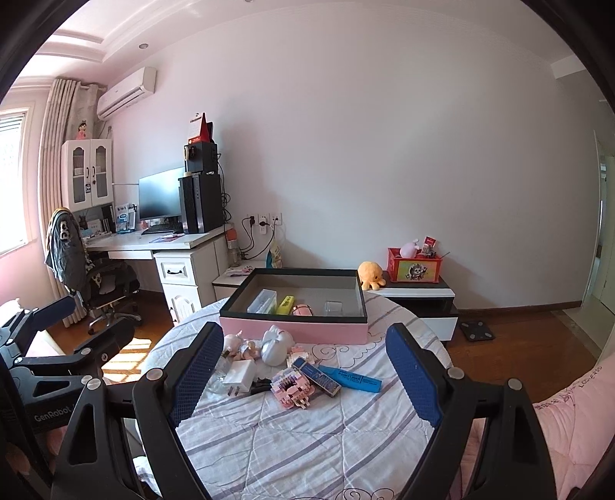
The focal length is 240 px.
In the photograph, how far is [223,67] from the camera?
1297 millimetres

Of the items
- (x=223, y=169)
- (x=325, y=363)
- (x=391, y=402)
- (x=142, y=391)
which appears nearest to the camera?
(x=142, y=391)

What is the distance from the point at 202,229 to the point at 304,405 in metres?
1.320

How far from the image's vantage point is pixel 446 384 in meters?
0.065

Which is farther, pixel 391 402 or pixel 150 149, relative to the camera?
pixel 150 149

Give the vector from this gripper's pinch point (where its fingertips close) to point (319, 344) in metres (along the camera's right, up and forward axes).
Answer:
(0.030, -0.113, 0.293)

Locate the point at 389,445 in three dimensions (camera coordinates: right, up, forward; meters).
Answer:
(0.104, -0.218, 0.207)

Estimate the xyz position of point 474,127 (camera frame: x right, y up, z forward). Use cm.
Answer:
(122.3, 97.1, 114.6)

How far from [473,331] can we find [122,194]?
10.919ft

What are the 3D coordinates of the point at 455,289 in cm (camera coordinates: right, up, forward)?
(117.0, -19.5, 153.6)

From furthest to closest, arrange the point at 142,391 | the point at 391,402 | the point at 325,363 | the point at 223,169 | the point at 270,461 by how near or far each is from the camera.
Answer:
the point at 223,169
the point at 325,363
the point at 391,402
the point at 270,461
the point at 142,391

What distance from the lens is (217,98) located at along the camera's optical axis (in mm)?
1396

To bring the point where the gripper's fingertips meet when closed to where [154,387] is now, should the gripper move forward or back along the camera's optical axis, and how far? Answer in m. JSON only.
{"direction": "back", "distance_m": 0.069}

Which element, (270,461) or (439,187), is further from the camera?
(439,187)

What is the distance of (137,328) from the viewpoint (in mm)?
1580

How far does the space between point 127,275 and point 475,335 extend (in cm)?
265.4

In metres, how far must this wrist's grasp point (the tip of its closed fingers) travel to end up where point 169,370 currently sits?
0.077

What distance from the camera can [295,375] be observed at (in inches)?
12.00

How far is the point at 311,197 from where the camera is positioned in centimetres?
152.7

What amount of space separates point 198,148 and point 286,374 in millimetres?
1450

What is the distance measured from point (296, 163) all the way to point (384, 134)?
62.3cm

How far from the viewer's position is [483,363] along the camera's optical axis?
107.2 cm

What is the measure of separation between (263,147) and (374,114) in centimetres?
79.0

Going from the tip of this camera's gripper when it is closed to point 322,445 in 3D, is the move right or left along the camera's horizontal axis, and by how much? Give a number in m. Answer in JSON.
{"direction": "right", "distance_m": 0.023}

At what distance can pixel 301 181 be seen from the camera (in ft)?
4.940

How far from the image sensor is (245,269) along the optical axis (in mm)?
1497

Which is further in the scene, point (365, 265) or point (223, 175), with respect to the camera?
point (223, 175)
